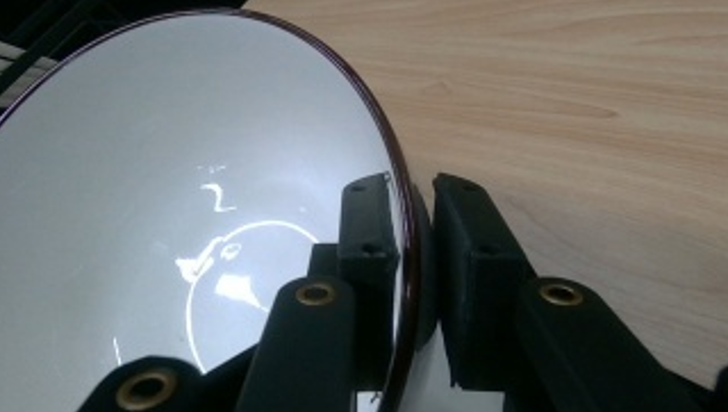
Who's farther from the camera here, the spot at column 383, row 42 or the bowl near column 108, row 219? The more distant is the spot at column 383, row 42.
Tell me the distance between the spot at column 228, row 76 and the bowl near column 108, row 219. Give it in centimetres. Straight line: 7.4 centimetres.
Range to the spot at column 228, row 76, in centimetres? Roughly 16.8 centimetres from the viewpoint.
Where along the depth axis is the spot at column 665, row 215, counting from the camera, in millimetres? 187 millimetres or so.
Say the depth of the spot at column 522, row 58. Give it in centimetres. It's roughly 27.4 centimetres from the lens.
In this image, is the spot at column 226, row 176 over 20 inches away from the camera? No
